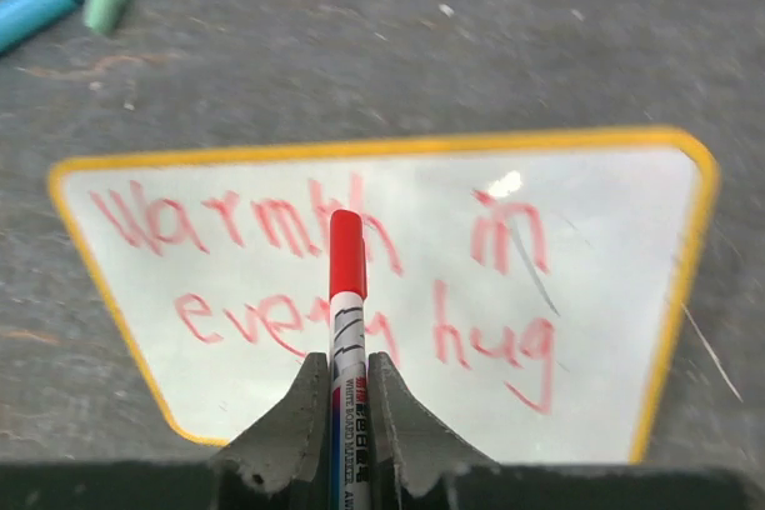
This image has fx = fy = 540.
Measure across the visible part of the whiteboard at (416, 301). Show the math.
Physical span ≈ 29.8 cm
Edges: (110, 309), (686, 294)
Apparent span = √((686 − 110)² + (309 − 294)²) = 576 px
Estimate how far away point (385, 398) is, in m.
0.105
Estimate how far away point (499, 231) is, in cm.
22.9
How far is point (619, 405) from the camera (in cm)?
27.1
